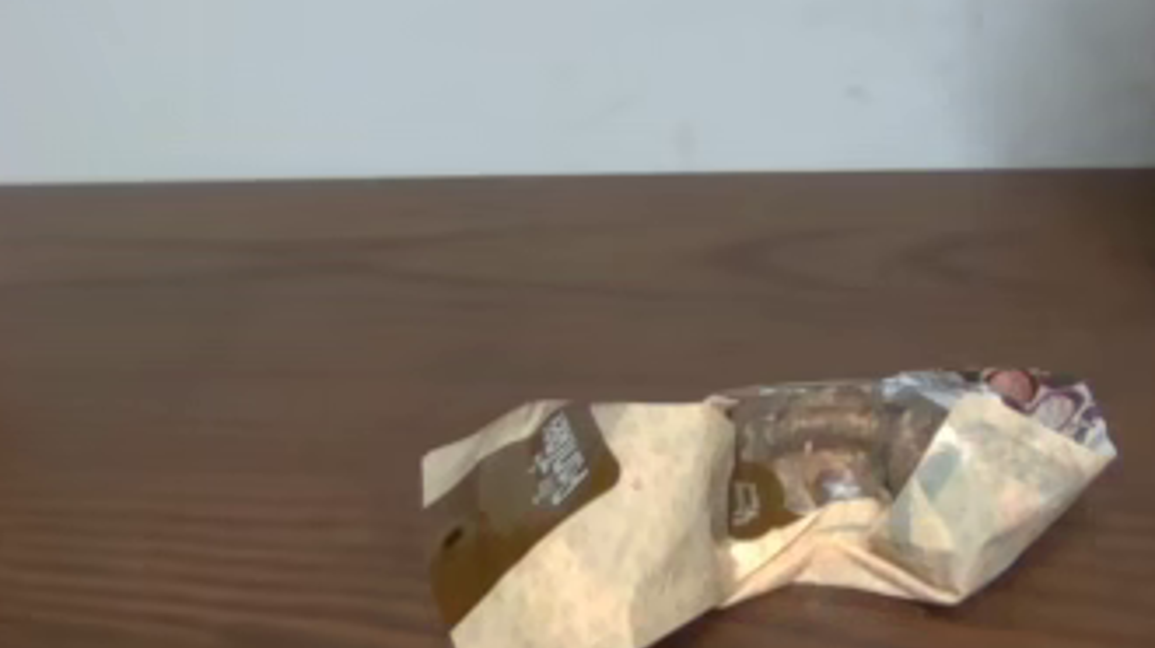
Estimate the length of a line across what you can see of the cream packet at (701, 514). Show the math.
Real span ≈ 21.0 cm
Opposite edges: (435, 595), (1089, 398)
Apparent span = √((1089 − 435)² + (595 − 398)²) = 683 px
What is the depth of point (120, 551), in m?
0.380
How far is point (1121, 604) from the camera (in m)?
0.326
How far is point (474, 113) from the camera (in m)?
0.621
